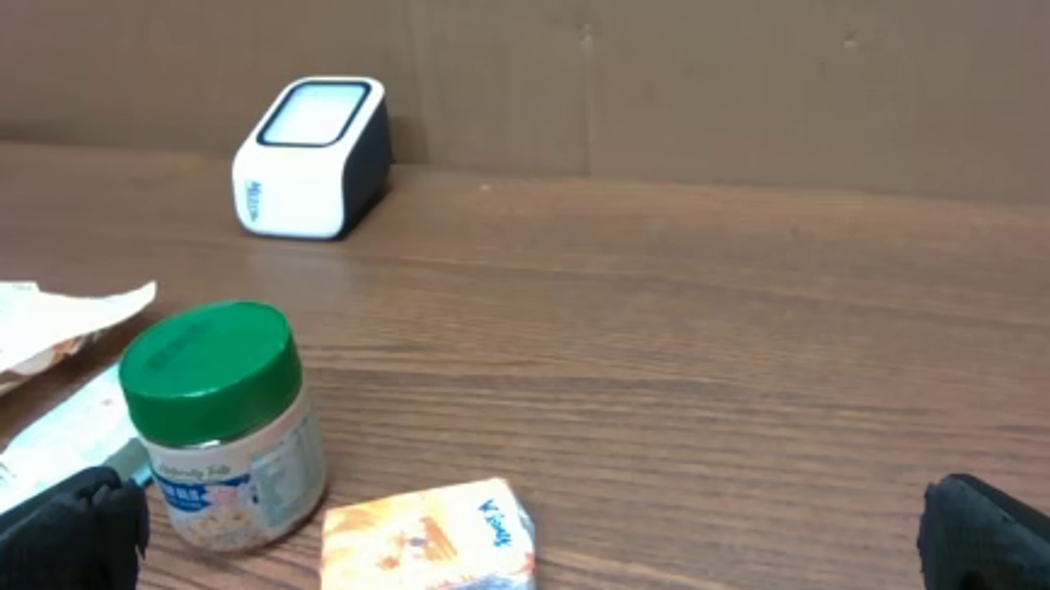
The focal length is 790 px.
**What is the longest measurement of the jar seen at (218, 397) (meters)? Just the number.**
0.100

**0.3 meters of clearance, enough for the white barcode scanner seen at (315, 155)? Return a boolean.**
True

